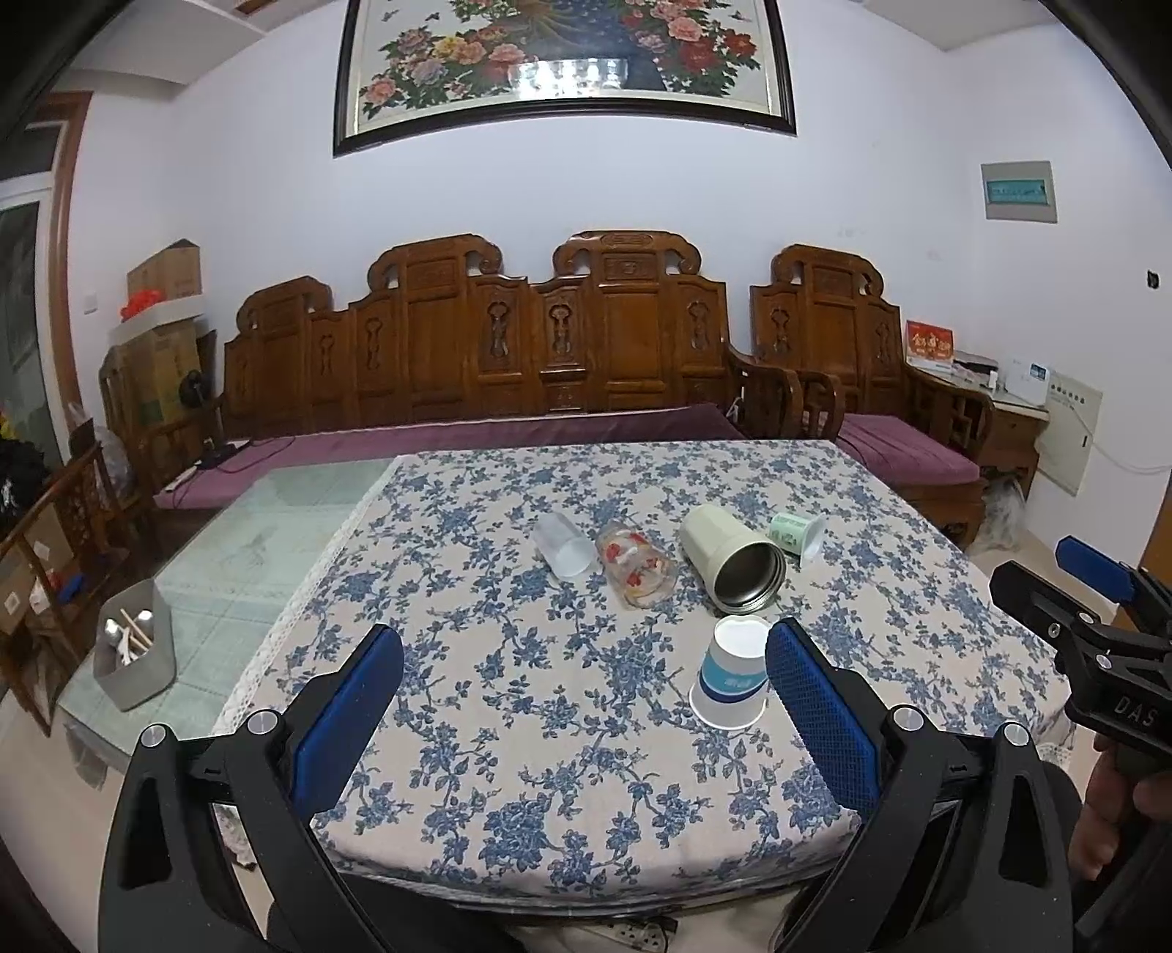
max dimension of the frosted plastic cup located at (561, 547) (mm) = 89
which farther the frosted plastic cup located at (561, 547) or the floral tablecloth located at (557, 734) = frosted plastic cup
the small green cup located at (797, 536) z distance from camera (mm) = 532
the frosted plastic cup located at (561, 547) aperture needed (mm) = 55
